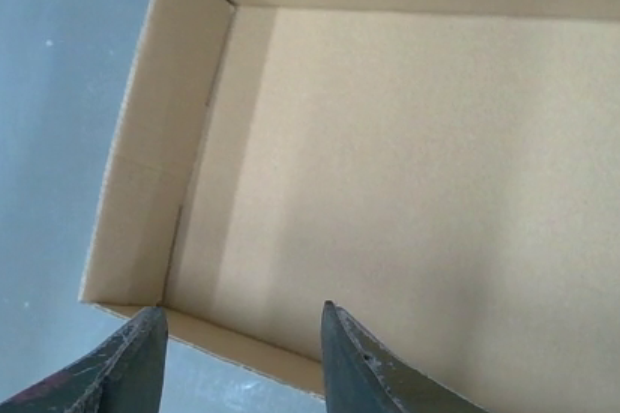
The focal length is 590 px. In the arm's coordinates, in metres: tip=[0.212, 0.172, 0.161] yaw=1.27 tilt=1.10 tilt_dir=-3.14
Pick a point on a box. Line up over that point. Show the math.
Box: at (430, 102)
Spot straight below the gripper: (405, 323)
Offset right in the image ≈ 0.017 m
Offset up in the image ≈ 0.104 m
Image right, in the arm's axes = (cos(yaw), sin(yaw)) = (cos(1.27), sin(1.27)) = (0.296, 0.955)
Image up, in the arm's axes = (-sin(yaw), cos(yaw)) = (-0.955, 0.296)
Move = offset right × image right + offset up × image up = 0.017 × (0.296, 0.955) + 0.104 × (-0.955, 0.296) = (-0.094, 0.047) m
New position = tip + move = (0.212, 0.172) + (-0.094, 0.047) = (0.118, 0.219) m
Distance to move = √((-0.094)² + 0.047²) = 0.105 m
Lined up to begin with (within 0.02 m)? 0.105 ≥ 0.02, so no
